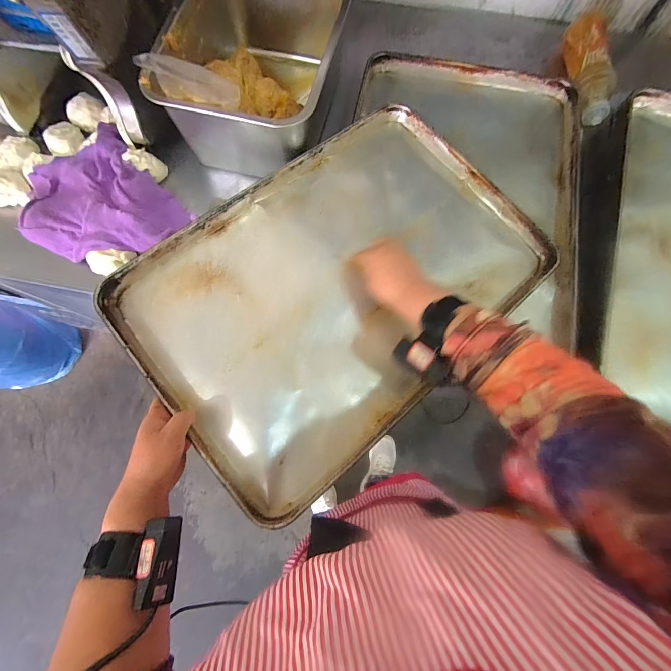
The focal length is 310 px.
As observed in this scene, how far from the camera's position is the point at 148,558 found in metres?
0.290

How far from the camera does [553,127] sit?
1.863 ft

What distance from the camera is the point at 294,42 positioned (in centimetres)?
63.8

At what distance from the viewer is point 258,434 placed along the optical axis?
0.416 m

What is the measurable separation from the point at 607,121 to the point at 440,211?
39.8 cm

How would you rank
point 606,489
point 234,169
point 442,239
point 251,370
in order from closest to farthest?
point 606,489, point 251,370, point 442,239, point 234,169

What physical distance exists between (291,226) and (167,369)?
0.280m

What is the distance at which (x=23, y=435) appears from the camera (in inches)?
49.98

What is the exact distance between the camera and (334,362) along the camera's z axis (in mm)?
450

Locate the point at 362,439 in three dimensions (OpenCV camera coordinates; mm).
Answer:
(37, 142, 425)

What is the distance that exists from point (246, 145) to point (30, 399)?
4.755 ft

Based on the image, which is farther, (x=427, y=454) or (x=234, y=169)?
(x=427, y=454)

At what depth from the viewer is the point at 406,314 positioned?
0.377m

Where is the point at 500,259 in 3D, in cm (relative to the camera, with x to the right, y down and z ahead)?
(27.7, -12.7, 52.1)

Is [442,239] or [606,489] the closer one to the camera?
[606,489]

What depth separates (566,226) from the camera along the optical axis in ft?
1.737

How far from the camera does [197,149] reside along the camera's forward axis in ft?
1.818

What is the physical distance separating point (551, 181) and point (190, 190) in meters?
0.682

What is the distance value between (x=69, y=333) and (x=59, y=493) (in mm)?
615

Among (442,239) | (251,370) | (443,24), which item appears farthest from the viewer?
(443,24)

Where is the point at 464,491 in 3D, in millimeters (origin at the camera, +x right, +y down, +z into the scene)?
(513, 618, 1234)

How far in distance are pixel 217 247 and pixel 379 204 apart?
0.900ft
